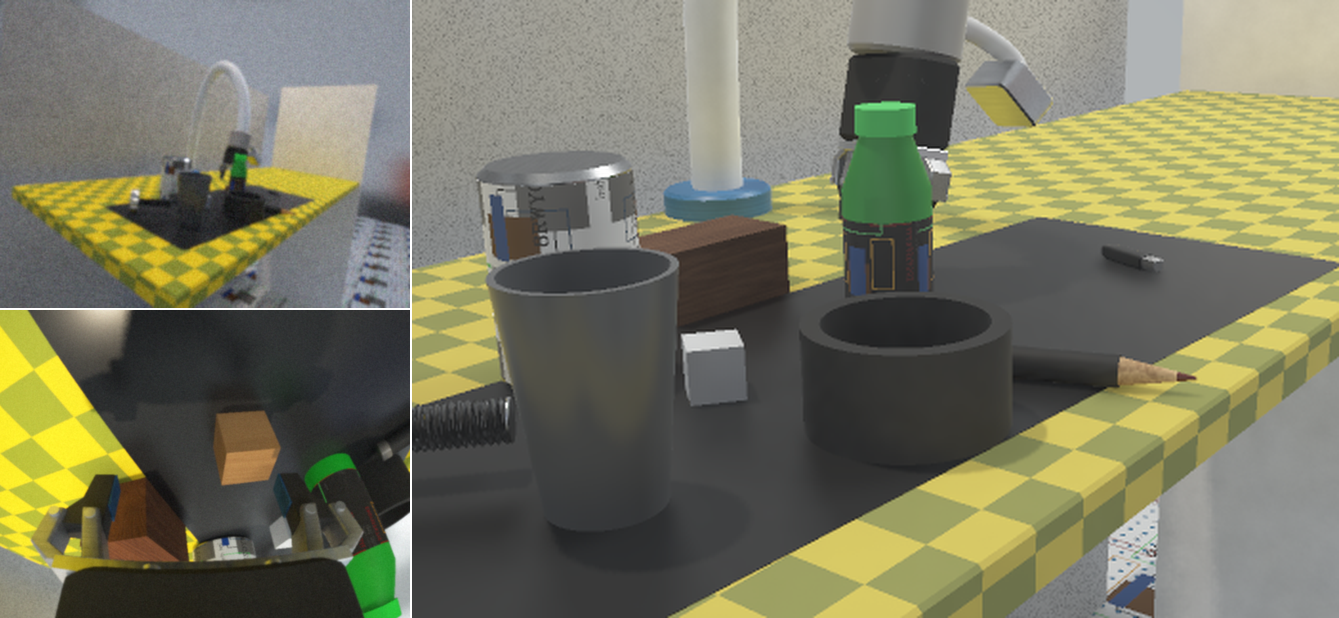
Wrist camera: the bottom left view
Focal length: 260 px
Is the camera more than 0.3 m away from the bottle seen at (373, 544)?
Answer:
no
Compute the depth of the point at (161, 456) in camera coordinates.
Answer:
16.1 cm
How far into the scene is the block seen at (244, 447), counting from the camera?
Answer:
12.6 cm
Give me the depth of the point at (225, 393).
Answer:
12.9 cm
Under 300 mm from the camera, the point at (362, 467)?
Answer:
yes
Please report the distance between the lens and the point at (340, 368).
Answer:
12.5 cm
